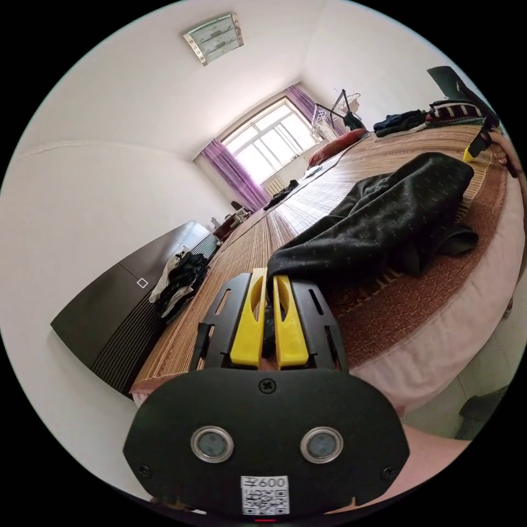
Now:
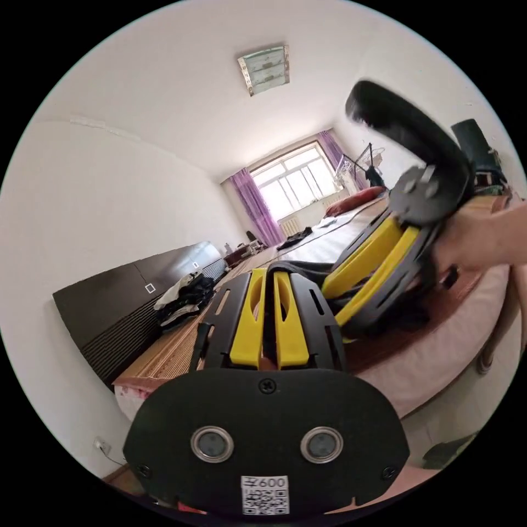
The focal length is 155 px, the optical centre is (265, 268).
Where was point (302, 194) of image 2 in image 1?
[281, 152]
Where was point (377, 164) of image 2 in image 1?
[354, 110]
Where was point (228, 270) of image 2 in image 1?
[220, 244]
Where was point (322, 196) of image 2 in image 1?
[302, 150]
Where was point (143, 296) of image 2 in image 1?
[138, 293]
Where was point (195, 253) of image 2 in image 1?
[183, 236]
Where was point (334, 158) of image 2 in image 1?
[307, 111]
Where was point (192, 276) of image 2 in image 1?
[179, 257]
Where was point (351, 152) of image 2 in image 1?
[325, 101]
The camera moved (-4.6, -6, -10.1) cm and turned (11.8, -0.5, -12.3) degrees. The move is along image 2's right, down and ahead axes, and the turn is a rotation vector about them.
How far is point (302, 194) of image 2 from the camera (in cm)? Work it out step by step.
In image 1: (281, 152)
Lens distortion: too large to triangulate
Depth ≈ 522.5 cm
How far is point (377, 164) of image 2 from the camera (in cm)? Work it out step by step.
In image 1: (354, 110)
Lens distortion: too large to triangulate
Depth ≈ 270.2 cm
